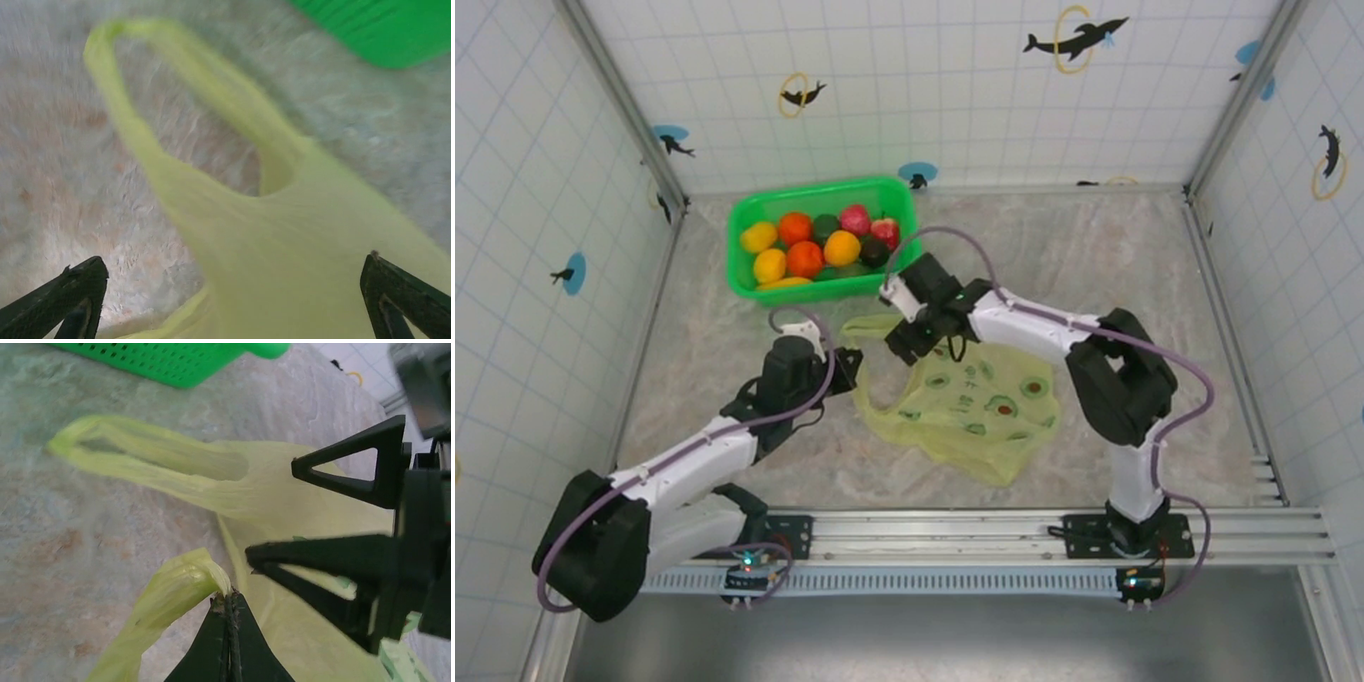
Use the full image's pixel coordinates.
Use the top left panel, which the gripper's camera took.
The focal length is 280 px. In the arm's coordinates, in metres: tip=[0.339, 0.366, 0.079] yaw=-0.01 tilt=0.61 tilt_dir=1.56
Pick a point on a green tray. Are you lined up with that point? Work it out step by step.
Green tray: at (379, 29)
Spot straight below the gripper: (233, 247)
Offset right in the image ≈ 0.079 m
Offset up in the image ≈ 0.116 m
Image right, in the arm's axes = (cos(yaw), sin(yaw)) = (cos(-0.01), sin(-0.01)) = (1.000, -0.010)
Image up, in the arm's axes = (-sin(yaw), cos(yaw)) = (0.010, 1.000)
Move = offset right × image right + offset up × image up = 0.079 × (1.000, -0.010) + 0.116 × (0.010, 1.000) = (0.080, 0.115) m
New position = tip + move = (0.339, 0.366) + (0.080, 0.115) = (0.419, 0.481) m
Distance to move = √(0.080² + 0.115²) = 0.140 m
Lined up (within 0.02 m)? 0.140 ≥ 0.02, so no
